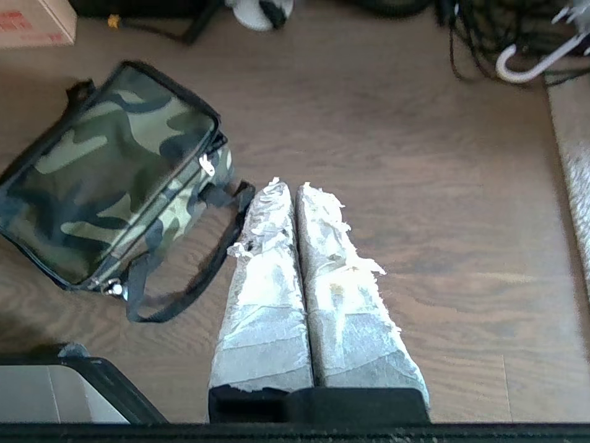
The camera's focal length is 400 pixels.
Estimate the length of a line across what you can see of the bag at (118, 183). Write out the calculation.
Real size ≈ 31.6 cm
Endpoints: (50, 128), (221, 265)
Size in pixels = √((221 − 50)² + (265 − 128)²) = 219 px
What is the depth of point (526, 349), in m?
0.601
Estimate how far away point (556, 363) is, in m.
0.596
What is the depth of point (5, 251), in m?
0.677
